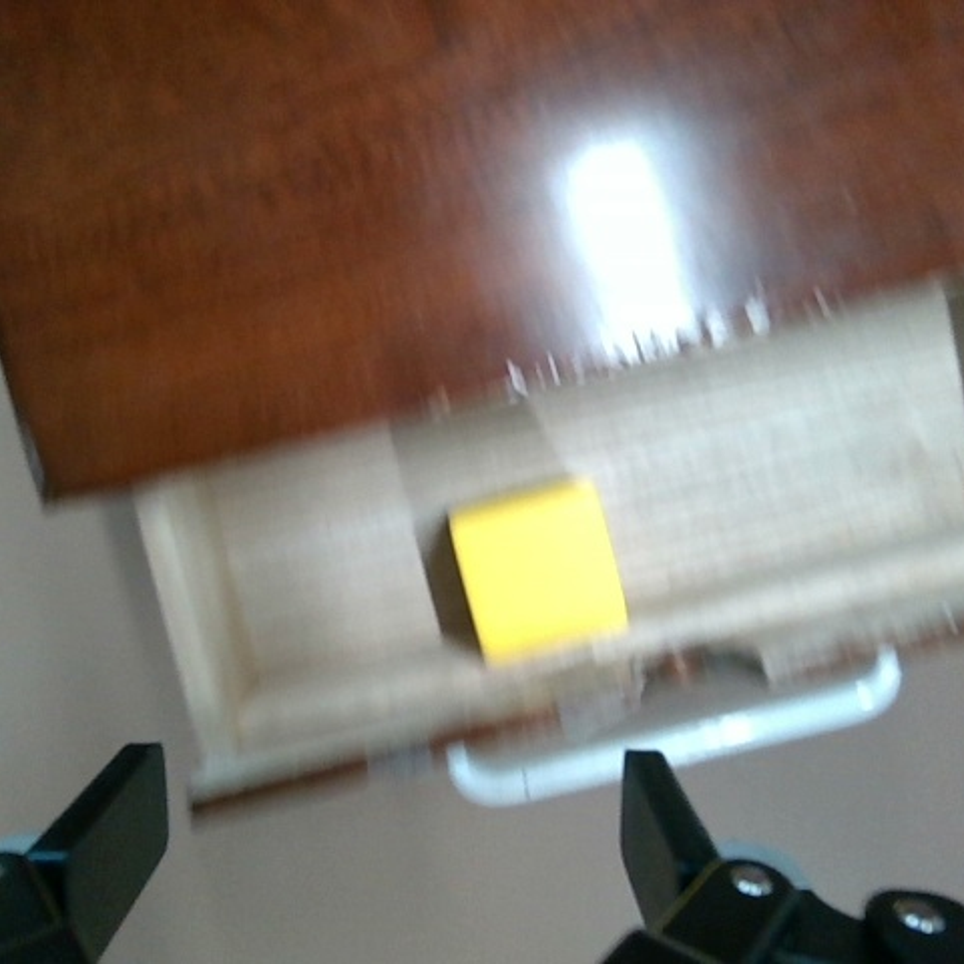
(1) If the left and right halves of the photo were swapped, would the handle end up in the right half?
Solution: no
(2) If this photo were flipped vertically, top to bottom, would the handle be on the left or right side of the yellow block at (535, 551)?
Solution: right
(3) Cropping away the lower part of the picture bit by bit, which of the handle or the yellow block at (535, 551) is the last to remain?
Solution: the yellow block
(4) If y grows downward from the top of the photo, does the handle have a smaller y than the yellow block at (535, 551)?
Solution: no
